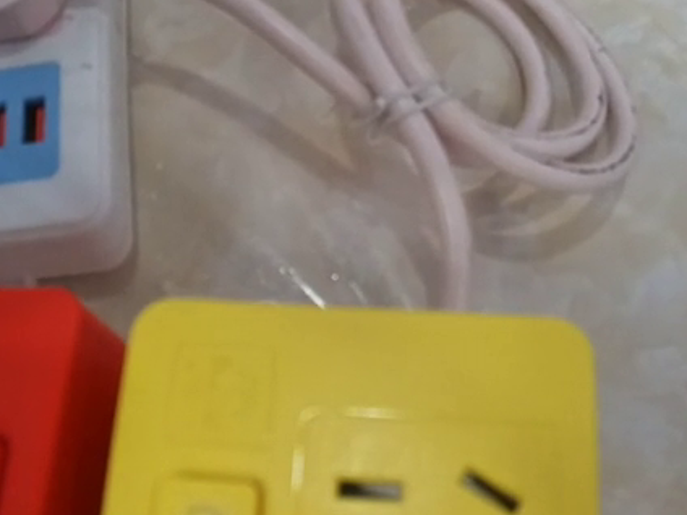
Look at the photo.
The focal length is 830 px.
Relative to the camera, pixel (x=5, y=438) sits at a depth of 4.1 inches.
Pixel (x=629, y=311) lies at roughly 8.4 inches from the camera.
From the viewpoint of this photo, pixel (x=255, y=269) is 8.4 inches away.
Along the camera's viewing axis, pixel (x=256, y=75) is 9.3 inches out.
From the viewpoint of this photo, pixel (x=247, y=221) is 8.6 inches away.
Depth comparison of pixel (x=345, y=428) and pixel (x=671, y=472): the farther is pixel (x=671, y=472).
